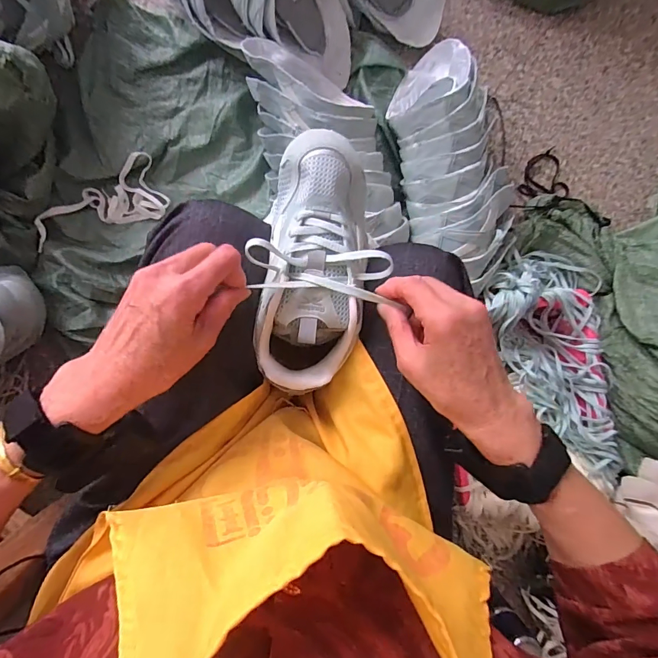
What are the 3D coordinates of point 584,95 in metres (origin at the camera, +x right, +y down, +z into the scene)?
(0.546, -0.499, 0.853)

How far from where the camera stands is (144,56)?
29.32 inches

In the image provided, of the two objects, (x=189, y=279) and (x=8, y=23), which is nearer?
(x=189, y=279)

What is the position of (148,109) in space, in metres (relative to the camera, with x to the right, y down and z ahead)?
(-0.340, -0.412, 0.751)

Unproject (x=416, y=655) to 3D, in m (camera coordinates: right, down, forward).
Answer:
(0.048, 0.177, 0.216)

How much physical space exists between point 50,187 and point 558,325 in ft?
3.17

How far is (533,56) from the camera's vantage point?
0.84 m

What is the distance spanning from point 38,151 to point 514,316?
33.24 inches

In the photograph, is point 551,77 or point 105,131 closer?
point 105,131

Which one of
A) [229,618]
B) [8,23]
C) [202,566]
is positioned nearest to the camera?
[229,618]

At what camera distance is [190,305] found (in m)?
0.27

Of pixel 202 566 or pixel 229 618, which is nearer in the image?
pixel 229 618

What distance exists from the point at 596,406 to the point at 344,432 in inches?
21.88

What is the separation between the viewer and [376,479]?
35.2 cm

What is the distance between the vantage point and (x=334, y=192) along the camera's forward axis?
37.2cm

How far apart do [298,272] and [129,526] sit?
0.23 meters

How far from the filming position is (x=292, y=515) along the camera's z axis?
10.24 inches

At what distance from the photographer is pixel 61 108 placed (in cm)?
71.3

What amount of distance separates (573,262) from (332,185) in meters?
0.64

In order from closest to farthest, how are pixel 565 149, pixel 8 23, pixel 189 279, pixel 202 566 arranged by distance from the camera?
pixel 202 566 → pixel 189 279 → pixel 8 23 → pixel 565 149

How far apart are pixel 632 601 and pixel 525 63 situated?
959 mm

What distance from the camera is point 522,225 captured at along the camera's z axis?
2.595 ft

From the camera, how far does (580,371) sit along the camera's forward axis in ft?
2.31
